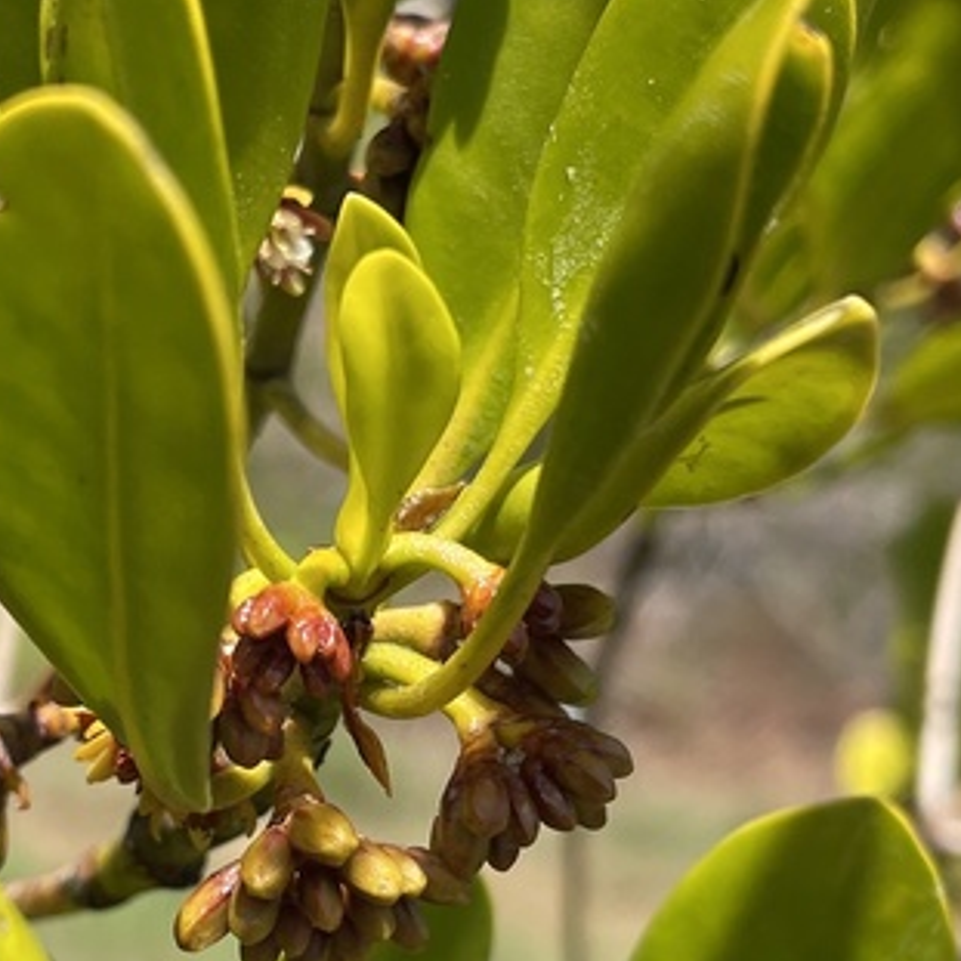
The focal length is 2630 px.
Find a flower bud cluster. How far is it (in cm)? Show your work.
Pixel: (313, 894)
Opposite edges: (177, 919), (461, 885)
Size in pixels = √((461 − 177)² + (919 − 885)²) = 286 px
Real size ≈ 2.1 cm
Distance from the camera = focal length × real size / size in pixels = 2630 × 2.1 / 286 = 19.3 cm
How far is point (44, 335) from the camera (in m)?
0.148
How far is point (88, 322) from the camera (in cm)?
14.6
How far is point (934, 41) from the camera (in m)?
0.260
